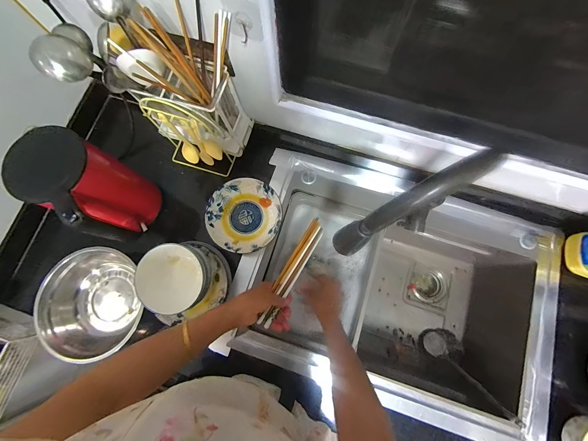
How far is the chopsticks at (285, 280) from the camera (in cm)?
54.9
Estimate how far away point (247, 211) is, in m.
0.59
